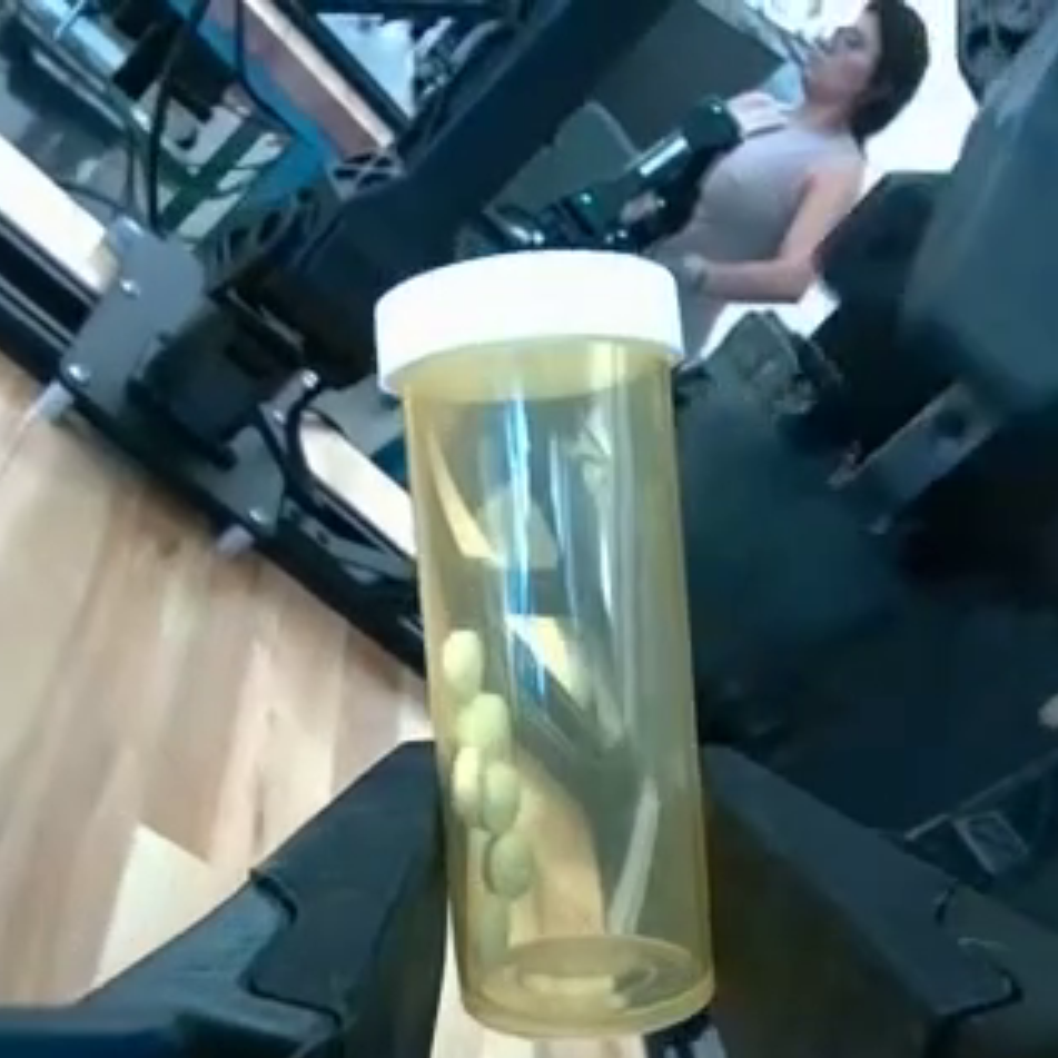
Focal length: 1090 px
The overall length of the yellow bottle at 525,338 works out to 6.8 cm.
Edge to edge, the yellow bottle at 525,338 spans 2.4 cm.
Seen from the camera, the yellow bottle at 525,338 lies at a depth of 9.6 cm.
